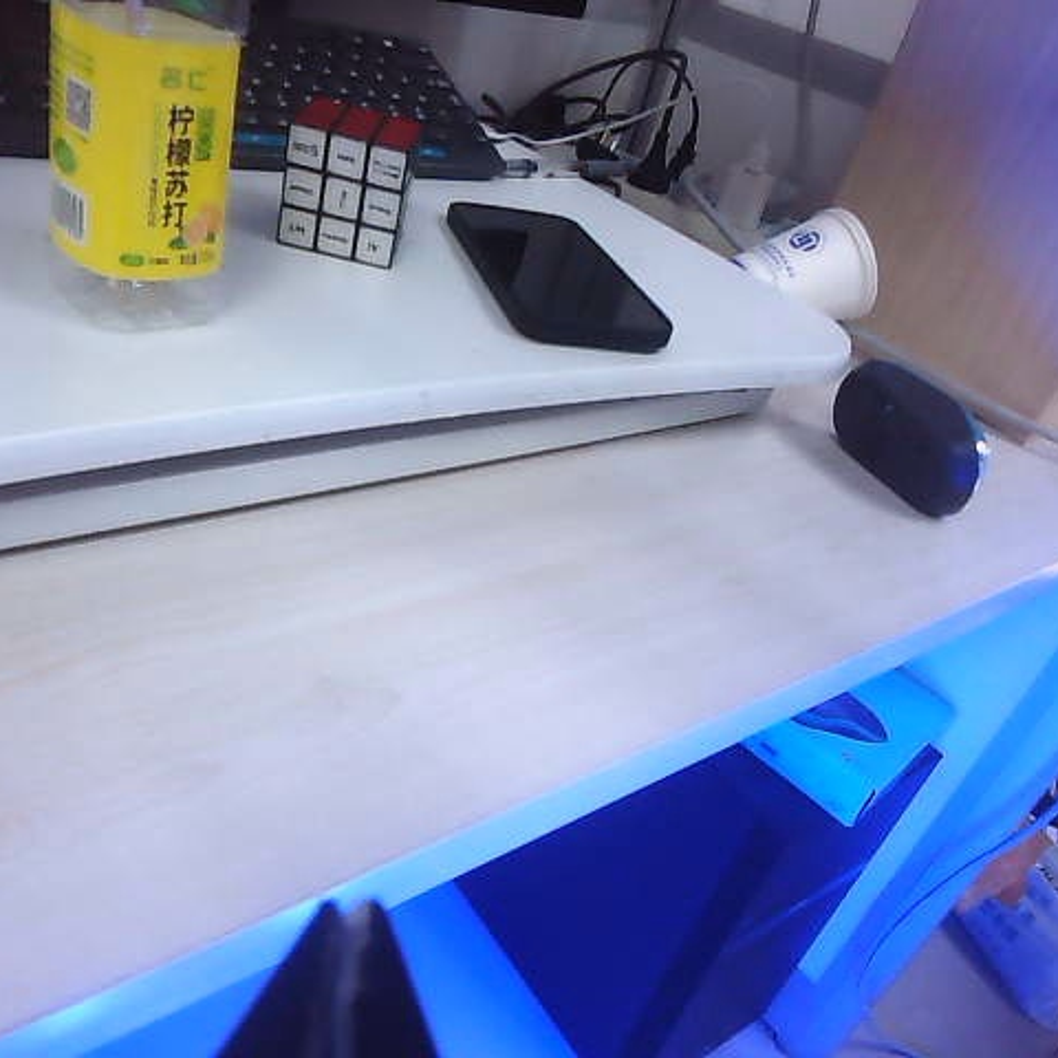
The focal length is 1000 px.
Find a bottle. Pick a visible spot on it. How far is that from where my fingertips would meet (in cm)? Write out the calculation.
Where the fingertips would meet: pixel (357, 932), depth: about 9.5 cm
Bottle: pixel (144, 71), depth: about 33.0 cm
Ahead = object depth - fingertip depth = 33.0 - 9.5 = 23.5 cm
Right of the fingertips: about -9.3 cm
Down from the fingertips: about -18.9 cm
Straight-line distance = sqrt(ahead^2 + right^2 + down^2) = sqrt(23.5^2 + (-9.3)^2 + (-18.9)^2) = 31.6 cm
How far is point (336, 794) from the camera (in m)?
0.30
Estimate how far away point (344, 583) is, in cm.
38.4
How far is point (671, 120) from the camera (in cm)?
90.3
